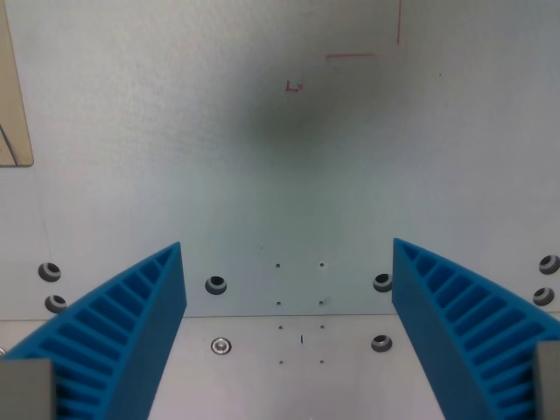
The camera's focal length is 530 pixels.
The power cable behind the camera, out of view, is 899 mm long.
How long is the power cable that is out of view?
The power cable is 899 mm long.
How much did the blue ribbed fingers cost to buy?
The photo can't tell us what they cost.
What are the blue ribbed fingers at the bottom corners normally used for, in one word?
Gripping
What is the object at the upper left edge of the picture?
It is a flat tan piece that looks like wood or cardboard, only partly in view.
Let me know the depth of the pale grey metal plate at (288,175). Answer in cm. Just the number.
40.9
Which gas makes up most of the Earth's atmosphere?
Nitrogen gas
